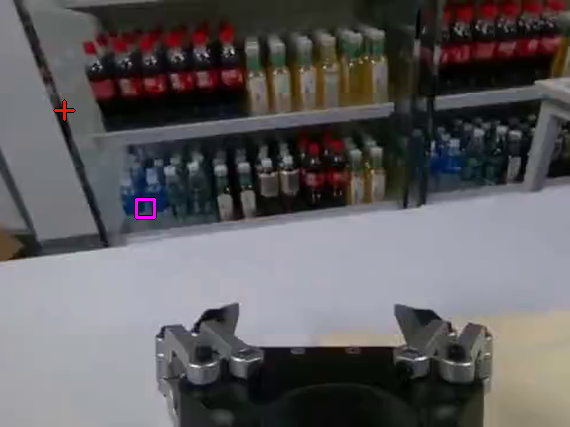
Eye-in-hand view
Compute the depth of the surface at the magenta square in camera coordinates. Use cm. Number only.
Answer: 123.0
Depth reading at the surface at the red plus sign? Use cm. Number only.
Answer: 100.2
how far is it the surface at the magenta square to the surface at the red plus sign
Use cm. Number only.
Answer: 36.1
